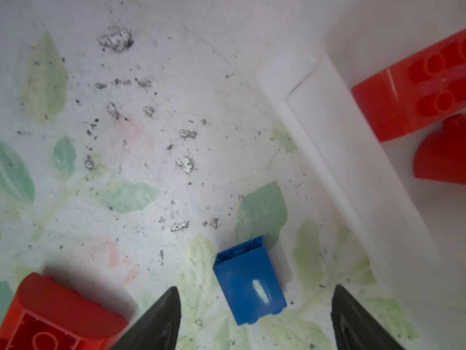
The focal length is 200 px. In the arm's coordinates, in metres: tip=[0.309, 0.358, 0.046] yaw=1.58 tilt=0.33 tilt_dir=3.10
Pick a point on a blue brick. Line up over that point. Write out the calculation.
Blue brick: at (250, 280)
Going straight down, the gripper lands at: (257, 267)
Error right in the picture ~ -0.003 m
Error up in the picture ~ -0.007 m
Picture right, in the arm's axes = (cos(yaw), sin(yaw)) = (cos(1.58), sin(1.58)) = (-0.009, 1.000)
Picture up, in the arm's axes = (-sin(yaw), cos(yaw)) = (-1.000, -0.009)
Move = error right * picture right + error up * picture up = -0.003 * (-0.009, 1.000) + (-0.007) * (-1.000, -0.009) = (0.007, -0.003) m
Goal = tip + move = (0.309, 0.358) + (0.007, -0.003) = (0.316, 0.355) m
Distance to move = sqrt(0.007**2 + (-0.003)**2) = 0.008 m
Already lined up (within 0.02 m)? 0.008 < 0.02, so yes
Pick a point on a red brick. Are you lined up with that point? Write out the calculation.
Red brick: at (57, 314)
Going straight down, the gripper lands at: (257, 267)
Error right in the picture ~ -0.115 m
Error up in the picture ~ -0.024 m
Picture right, in the arm's axes = (cos(yaw), sin(yaw)) = (cos(1.58), sin(1.58)) = (-0.009, 1.000)
Picture up, in the arm's axes = (-sin(yaw), cos(yaw)) = (-1.000, -0.009)
Move = error right * picture right + error up * picture up = -0.115 * (-0.009, 1.000) + (-0.024) * (-1.000, -0.009) = (0.025, -0.115) m
Goal = tip + move = (0.309, 0.358) + (0.025, -0.115) = (0.334, 0.243) m
Distance to move = sqrt(0.025**2 + (-0.115)**2) = 0.118 m
Lined up (within 0.02 m)? 0.118 >= 0.02, so no
